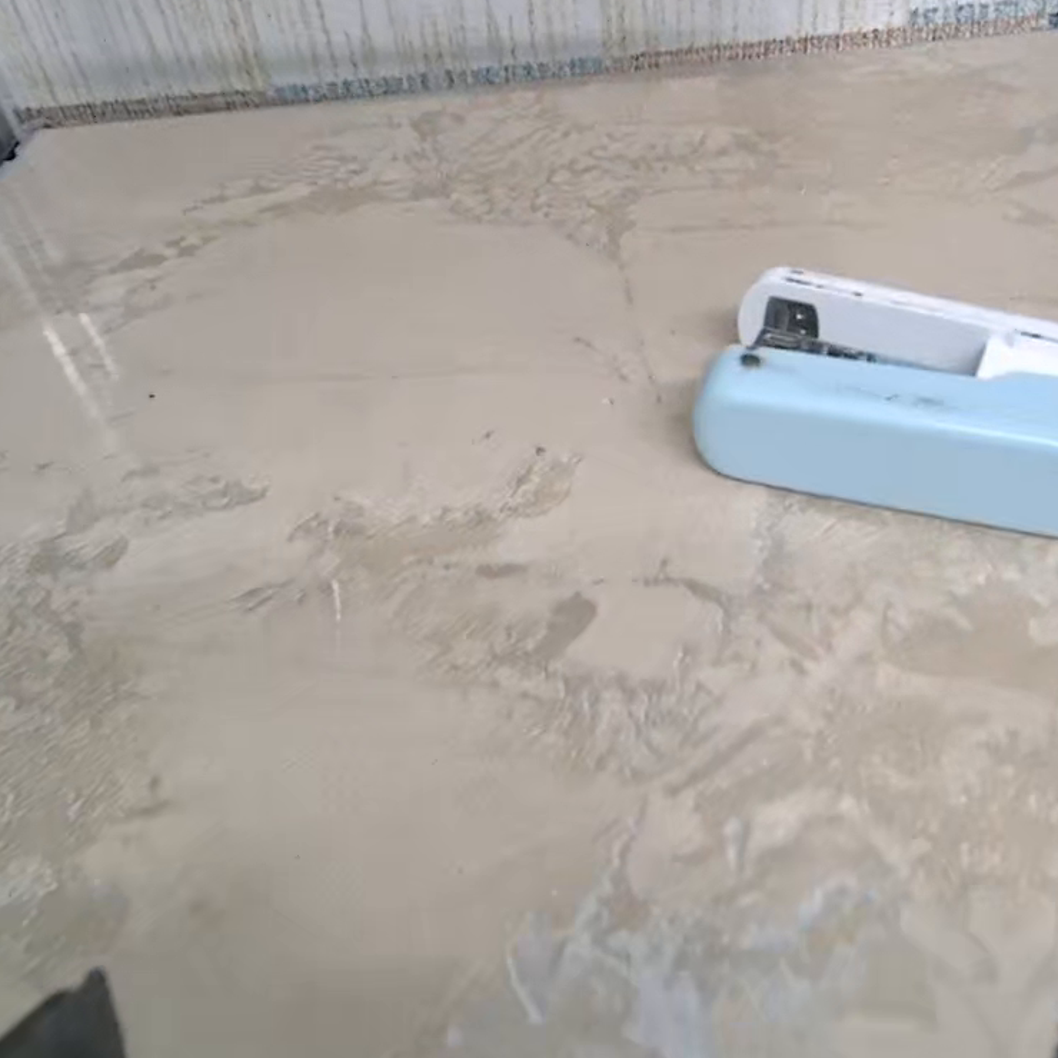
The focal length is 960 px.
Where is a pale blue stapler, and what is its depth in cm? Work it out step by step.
Position in the image: (935, 425)
Edge pixels: (926, 515), (966, 304)
Size in pixels = √((966 − 926)² + (515 − 304)²) = 215 px
Actual size ≈ 4.9 cm
Distance = focal length × actual size / size in pixels = 960 × 4.9 / 215 = 21.9 cm
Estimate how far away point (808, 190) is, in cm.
33.0
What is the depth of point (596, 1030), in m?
0.158
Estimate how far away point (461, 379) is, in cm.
27.7
